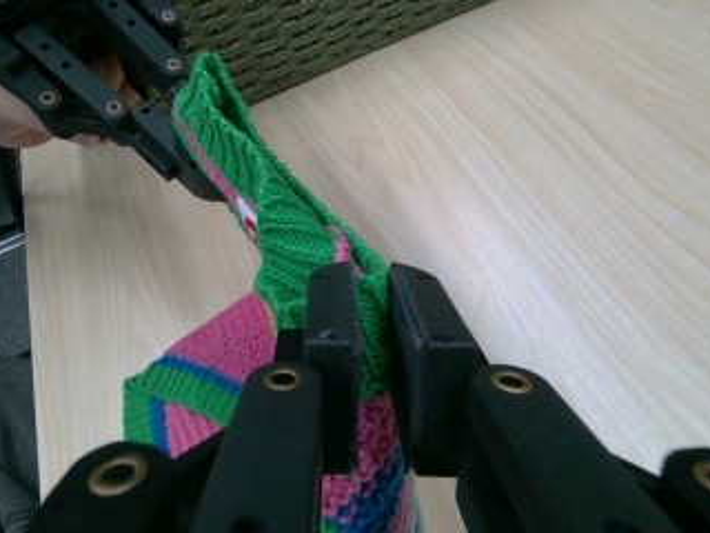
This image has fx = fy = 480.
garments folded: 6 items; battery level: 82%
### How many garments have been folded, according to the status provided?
Six items have been folded.

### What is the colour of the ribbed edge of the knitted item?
The ribbed edge is green.

### Any idea how far the point at (280, 227) is from the spot at (671, 491)? Answer in a sentence.
Between the point at (280, 227) and the spot at (671, 491), the distance is 8.8 cm.

### Could you estimate how far the spot at (449, 440) is from the camera? Answer in a sentence.
The depth of the spot at (449, 440) is 7.8 cm.

### Tell me which of the spot at (671, 491) and the spot at (569, 396) sits nearer to the lens. Answer in a sentence.
Out of the spot at (671, 491) and the spot at (569, 396), closest to the camera is the spot at (671, 491).

### how about the point at (280, 227), is it farther than 6.2 cm from the camera
(Y/N)
Y

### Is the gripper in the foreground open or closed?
Closed on the knitted fabric.

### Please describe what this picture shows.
Two black grippers hold a colourful knitted item by its green ribbed edge above a pale wood-grain surface, with a woven object in the background.

